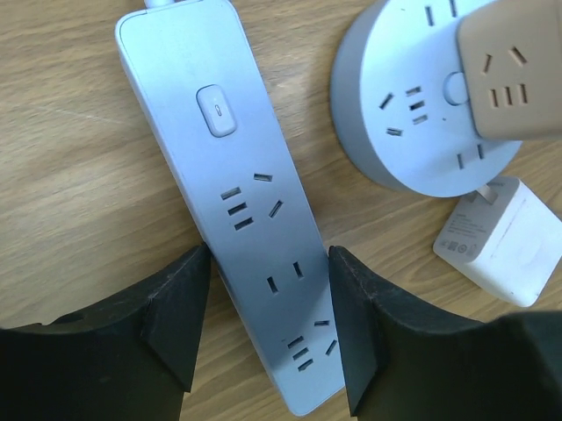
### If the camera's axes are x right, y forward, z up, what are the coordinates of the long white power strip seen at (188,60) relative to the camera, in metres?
(-0.032, 0.116, 0.052)

